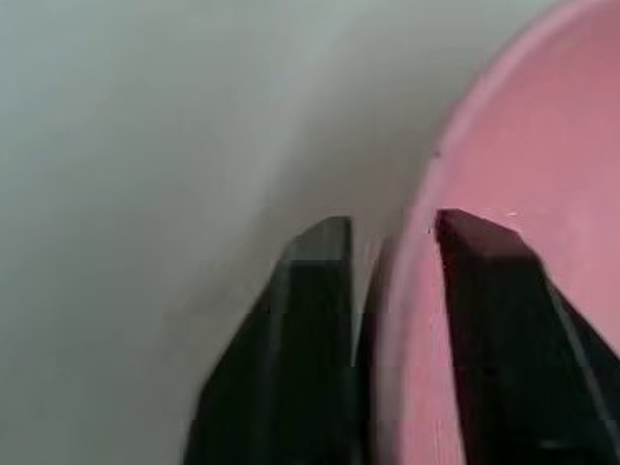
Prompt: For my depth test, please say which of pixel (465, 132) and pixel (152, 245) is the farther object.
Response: pixel (152, 245)

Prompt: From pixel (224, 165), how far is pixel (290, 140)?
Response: 1.5 cm

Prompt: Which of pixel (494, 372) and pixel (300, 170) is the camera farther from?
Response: pixel (300, 170)

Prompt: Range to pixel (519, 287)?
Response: 7.1 cm

